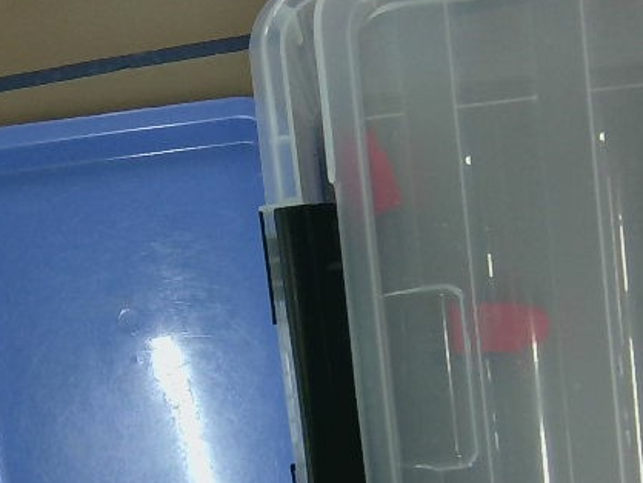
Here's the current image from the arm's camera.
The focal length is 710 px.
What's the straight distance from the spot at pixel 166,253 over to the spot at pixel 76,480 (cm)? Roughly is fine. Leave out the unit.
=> 17
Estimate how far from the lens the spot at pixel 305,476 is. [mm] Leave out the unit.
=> 329
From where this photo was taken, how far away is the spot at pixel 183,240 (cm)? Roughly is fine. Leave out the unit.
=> 50
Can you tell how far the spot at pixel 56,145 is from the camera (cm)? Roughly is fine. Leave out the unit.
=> 47
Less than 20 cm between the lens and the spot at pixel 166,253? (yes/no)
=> no
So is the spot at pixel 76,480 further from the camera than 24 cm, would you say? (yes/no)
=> yes
